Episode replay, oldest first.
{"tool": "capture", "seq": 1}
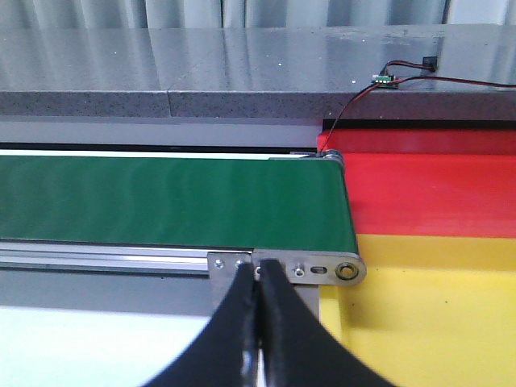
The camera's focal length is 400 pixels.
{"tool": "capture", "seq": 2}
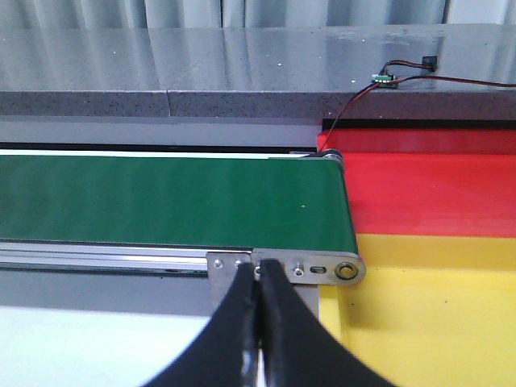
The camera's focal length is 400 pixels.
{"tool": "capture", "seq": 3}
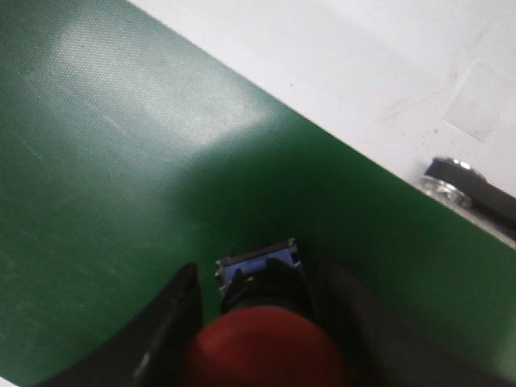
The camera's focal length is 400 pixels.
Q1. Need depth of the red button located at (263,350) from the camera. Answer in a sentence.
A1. I'd say 79 millimeters.

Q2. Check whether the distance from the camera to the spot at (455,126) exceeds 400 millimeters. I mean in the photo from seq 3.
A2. nope

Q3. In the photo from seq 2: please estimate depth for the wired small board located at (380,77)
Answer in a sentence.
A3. It's roughly 539 millimeters from the lens.

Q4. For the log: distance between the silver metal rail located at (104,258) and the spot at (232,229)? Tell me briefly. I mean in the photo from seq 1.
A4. Somewhere around 99 millimeters.

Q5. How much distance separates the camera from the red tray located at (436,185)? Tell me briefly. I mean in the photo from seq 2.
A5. Depth: 491 millimeters.

